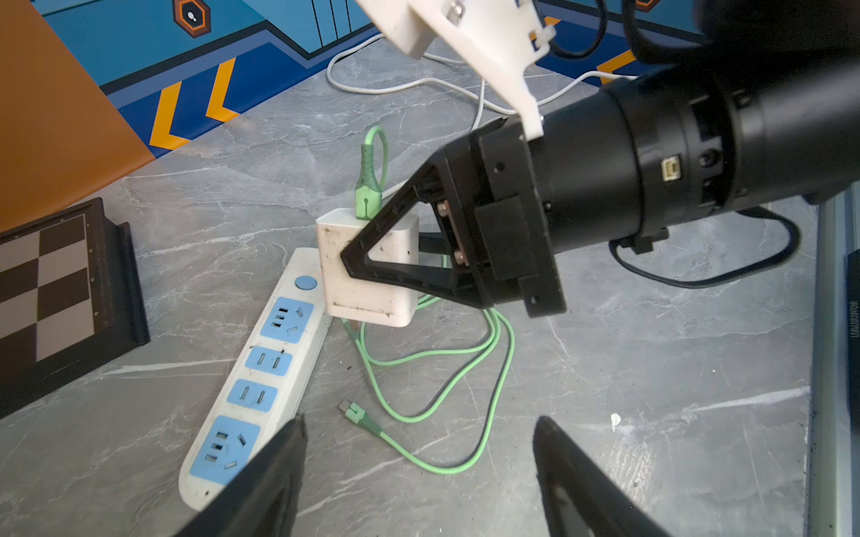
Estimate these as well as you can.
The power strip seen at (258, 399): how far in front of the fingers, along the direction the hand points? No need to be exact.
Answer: 0.09 m
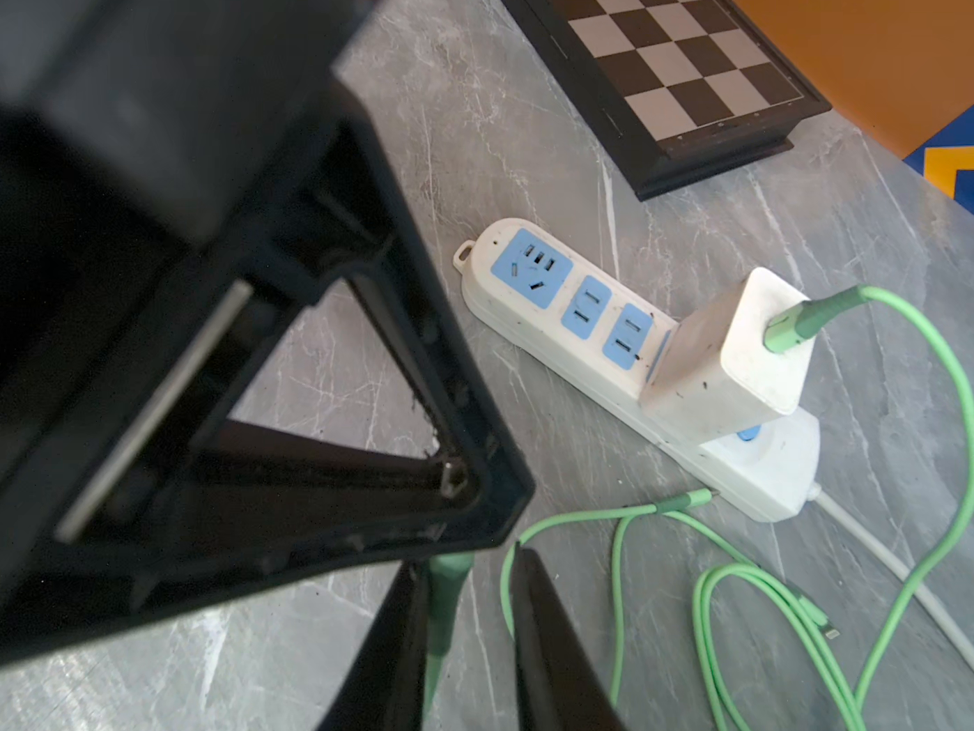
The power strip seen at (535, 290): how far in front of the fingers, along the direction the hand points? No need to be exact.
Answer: 0.15 m
